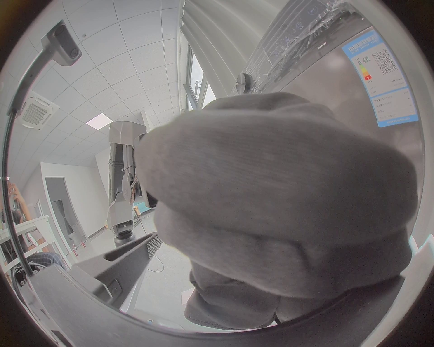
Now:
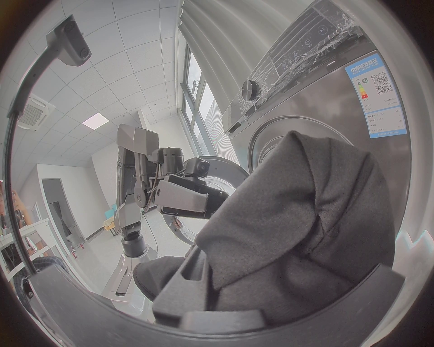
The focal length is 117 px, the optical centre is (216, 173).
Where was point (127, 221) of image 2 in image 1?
[118, 219]
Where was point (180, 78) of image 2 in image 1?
[182, 79]
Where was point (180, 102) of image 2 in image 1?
[184, 104]
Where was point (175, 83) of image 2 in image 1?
[178, 84]
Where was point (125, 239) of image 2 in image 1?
[117, 238]
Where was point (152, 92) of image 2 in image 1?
[155, 93]
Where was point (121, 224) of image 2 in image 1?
[112, 222]
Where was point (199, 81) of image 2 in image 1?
[202, 82]
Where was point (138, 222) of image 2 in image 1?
[130, 221]
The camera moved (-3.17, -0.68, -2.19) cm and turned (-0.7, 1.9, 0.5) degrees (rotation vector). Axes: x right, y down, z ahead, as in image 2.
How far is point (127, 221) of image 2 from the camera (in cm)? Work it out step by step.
Match in image 1: (118, 219)
Lens distortion: too large to triangulate
Depth by eye ≈ 29.3 cm
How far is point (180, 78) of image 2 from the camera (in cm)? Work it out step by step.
Match in image 1: (182, 79)
Lens distortion: too large to triangulate
Depth by eye ≈ 231.6 cm
